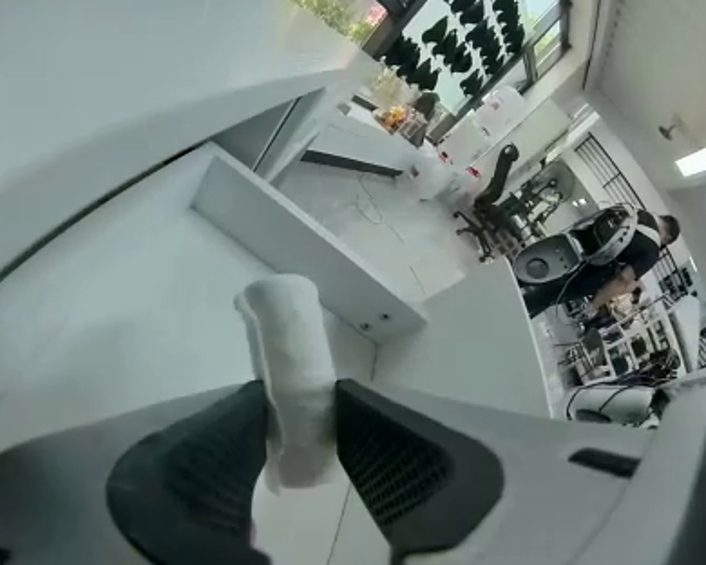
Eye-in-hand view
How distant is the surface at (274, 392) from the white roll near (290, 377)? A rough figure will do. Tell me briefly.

1 centimeter or so.

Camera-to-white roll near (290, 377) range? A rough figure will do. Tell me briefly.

10 centimeters, roughly.

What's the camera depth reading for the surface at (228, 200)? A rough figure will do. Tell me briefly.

It's 25 centimeters away.

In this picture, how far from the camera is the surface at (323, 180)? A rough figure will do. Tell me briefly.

Close to 171 centimeters.

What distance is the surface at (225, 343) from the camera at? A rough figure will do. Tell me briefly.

The depth is 23 centimeters.

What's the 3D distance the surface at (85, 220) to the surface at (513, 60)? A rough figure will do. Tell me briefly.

My estimate is 367 centimeters.

